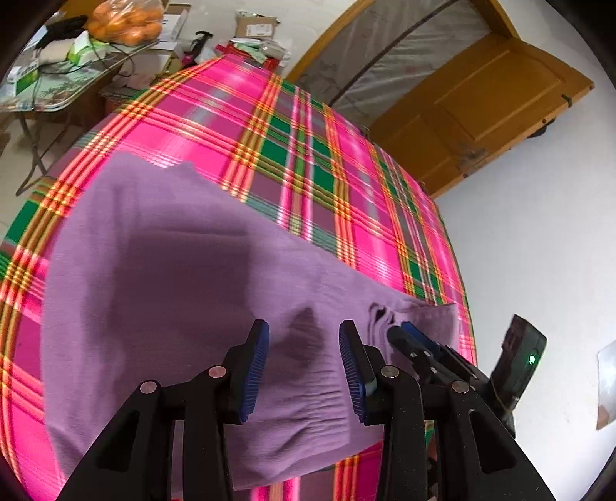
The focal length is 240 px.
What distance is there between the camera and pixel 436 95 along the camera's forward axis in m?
1.128

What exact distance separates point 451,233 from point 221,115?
4.241 feet

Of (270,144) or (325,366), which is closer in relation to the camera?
(325,366)

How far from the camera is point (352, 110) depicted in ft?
5.264

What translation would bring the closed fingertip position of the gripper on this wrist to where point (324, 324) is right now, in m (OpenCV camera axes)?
(0.013, 0.008, 0.040)

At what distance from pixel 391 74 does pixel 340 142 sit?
1.599 metres

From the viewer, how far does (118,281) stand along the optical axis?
0.099 meters

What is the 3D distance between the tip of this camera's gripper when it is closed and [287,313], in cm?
3.0

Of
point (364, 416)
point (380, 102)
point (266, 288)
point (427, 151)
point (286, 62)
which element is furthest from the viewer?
point (380, 102)

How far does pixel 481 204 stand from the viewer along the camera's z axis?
1012mm

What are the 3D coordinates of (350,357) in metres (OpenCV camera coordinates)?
(0.018, 0.038, 0.092)

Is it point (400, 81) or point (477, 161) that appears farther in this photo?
point (400, 81)

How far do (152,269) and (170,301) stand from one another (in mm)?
21

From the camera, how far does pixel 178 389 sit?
69 millimetres

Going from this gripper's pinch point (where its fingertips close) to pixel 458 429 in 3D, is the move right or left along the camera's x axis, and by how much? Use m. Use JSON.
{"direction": "right", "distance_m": 0.045}

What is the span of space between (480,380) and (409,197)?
0.442m

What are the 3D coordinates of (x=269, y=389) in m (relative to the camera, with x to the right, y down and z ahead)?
(-0.023, 0.075, 0.128)

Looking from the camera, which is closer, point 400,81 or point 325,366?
point 325,366

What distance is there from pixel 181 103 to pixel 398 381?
326mm

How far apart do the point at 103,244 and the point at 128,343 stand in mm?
57

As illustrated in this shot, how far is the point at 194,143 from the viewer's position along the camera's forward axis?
0.647 ft

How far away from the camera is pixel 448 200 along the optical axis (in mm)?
1206

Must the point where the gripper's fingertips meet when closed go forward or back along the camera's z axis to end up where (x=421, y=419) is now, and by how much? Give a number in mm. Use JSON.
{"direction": "back", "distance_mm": 78}

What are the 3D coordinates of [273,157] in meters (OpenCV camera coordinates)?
(-0.039, -0.128, 0.260)

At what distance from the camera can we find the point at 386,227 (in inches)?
13.95

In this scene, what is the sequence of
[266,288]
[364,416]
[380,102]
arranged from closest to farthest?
[364,416]
[266,288]
[380,102]

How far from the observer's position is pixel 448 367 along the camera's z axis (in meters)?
0.212
